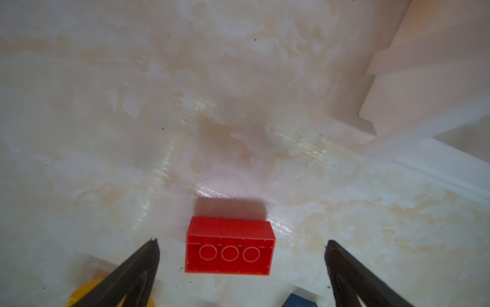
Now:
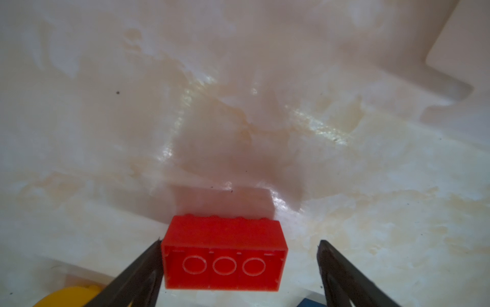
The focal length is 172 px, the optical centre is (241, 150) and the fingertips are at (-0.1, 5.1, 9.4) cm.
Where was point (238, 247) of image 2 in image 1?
[240, 237]
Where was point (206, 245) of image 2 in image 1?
[218, 236]
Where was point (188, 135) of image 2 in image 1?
[207, 158]
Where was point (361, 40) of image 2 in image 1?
[319, 101]
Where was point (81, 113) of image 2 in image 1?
[135, 142]
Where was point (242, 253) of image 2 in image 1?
[243, 243]
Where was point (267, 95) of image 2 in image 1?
[261, 132]
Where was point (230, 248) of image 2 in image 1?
[234, 238]
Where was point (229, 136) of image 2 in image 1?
[235, 159]
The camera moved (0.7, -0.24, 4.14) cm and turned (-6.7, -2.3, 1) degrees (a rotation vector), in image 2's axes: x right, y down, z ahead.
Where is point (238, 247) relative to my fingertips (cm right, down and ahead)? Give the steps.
Same point in image 1: (240, 237)
Lens distortion: small
With the camera's turn undone = (240, 237) rotated by (6.7, 2.3, -1) degrees = (248, 213)
Disparity in y = 213 - 247 = -34 px
Pixels from centre = 213 - 150 = 63 px
Depth = (focal length * move down - pixels from centre * move ahead) / disparity = (172 * (-0.24) - 63 * 4.14) / (-34) = (-41.28 - 260.82) / (-34) = -302.1 / (-34) = 8.9 cm
Right of the camera ≈ -0.2 cm
Down from the camera ≈ 4.7 cm
Offset = (right, down, depth) - fingertips = (-0.2, 4.7, 8.9) - (-0.1, 5.1, 9.4) = (-0.1, -0.4, -0.5) cm
Between the fingers? yes
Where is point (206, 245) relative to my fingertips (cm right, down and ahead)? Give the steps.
Same point in image 1: (218, 236)
Lens distortion: small
With the camera's turn undone = (218, 236) rotated by (6.7, 2.3, -1) degrees = (227, 212)
Disparity in y = 212 - 245 = -33 px
Pixels from centre = 212 - 150 = 62 px
Depth = (focal length * move down - pixels from centre * move ahead) / disparity = (172 * (-0.24) - 62 * 4.14) / (-33) = (-41.28 - 256.68) / (-33) = -297.96 / (-33) = 9.0 cm
Right of the camera ≈ -1.9 cm
Down from the camera ≈ 4.7 cm
Offset = (right, down, depth) - fingertips = (-1.9, 4.7, 9.0) - (-0.1, 5.1, 9.4) = (-1.8, -0.4, -0.4) cm
Between the fingers? yes
